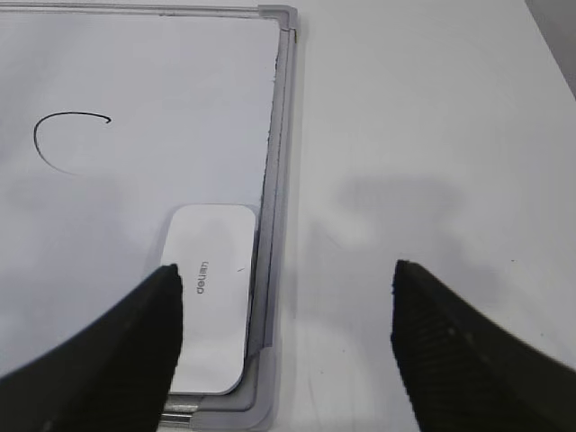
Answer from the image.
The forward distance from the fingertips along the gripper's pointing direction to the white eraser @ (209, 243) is 7 inches.
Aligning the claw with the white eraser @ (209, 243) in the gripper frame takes 2 inches left and 3 inches down.
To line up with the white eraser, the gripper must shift left.
